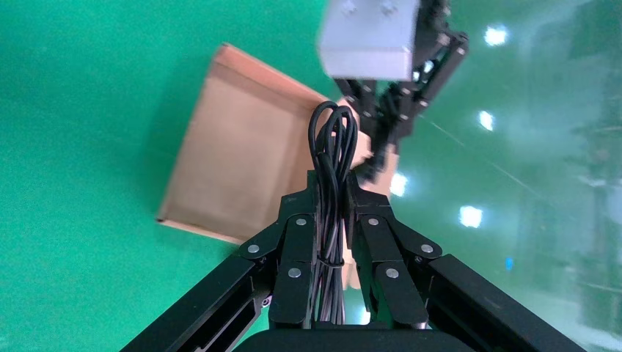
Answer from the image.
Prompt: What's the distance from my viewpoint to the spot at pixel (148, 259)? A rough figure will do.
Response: 37cm.

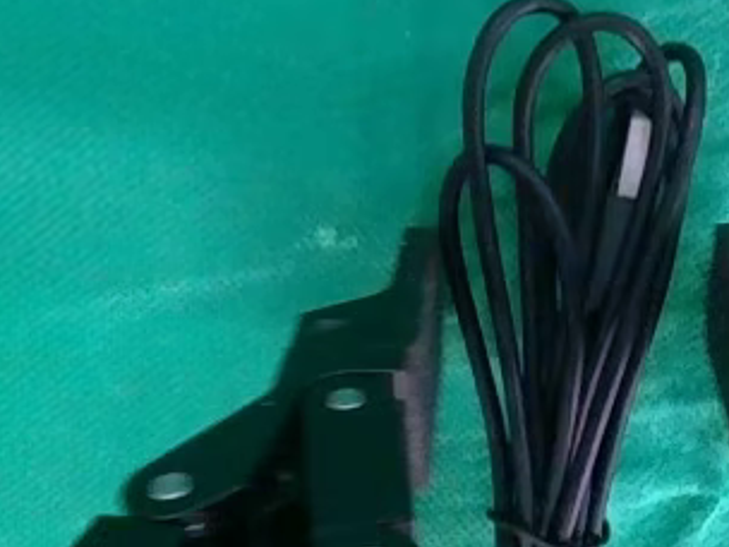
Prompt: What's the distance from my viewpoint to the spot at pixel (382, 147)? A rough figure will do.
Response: 16cm.

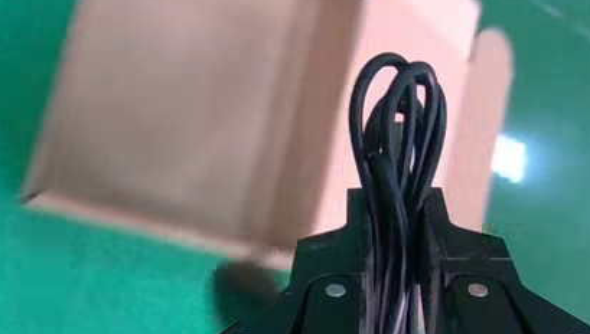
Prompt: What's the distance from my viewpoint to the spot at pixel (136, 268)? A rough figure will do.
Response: 39cm.

